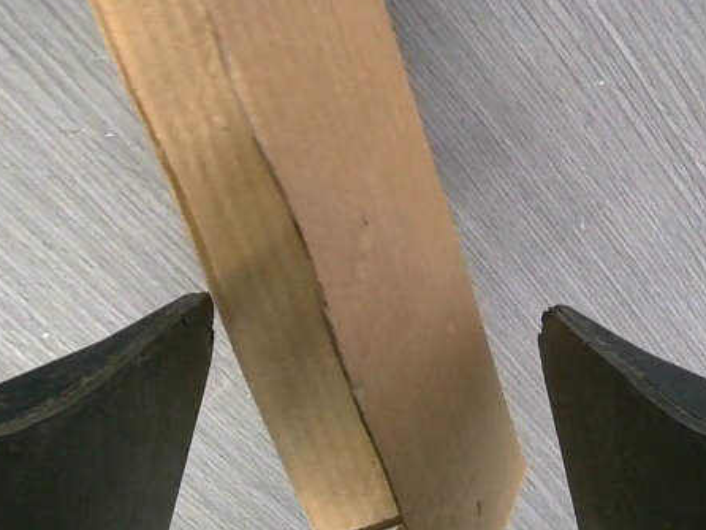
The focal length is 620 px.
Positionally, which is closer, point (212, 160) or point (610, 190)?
point (212, 160)

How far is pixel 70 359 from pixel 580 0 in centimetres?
19.4

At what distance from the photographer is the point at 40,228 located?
0.701 ft

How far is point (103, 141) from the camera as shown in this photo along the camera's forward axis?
0.680 feet

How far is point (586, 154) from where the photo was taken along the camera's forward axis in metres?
0.224

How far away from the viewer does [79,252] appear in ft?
0.713

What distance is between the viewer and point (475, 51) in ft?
0.687

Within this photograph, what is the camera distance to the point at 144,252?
0.720ft

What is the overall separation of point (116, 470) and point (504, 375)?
17.6cm

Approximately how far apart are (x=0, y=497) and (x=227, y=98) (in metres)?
0.077

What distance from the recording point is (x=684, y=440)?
0.078 meters

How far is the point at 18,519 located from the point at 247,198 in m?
0.069

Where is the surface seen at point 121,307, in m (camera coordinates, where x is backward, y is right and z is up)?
(-0.225, -0.082, -0.015)

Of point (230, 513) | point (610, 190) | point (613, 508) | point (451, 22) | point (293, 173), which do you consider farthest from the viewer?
point (230, 513)

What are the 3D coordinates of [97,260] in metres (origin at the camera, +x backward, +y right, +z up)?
(-0.219, -0.088, 0.002)

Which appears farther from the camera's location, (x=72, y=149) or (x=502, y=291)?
(x=502, y=291)

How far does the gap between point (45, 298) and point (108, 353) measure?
131 millimetres

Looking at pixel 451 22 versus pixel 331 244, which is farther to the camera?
pixel 451 22

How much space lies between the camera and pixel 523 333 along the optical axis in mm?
243

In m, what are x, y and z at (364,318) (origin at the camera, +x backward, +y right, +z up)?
(-0.133, 0.003, -0.011)

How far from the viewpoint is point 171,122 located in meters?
0.124

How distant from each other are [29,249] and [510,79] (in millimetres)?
176

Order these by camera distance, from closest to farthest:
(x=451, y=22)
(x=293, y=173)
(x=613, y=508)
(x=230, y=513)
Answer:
(x=613, y=508) < (x=293, y=173) < (x=451, y=22) < (x=230, y=513)
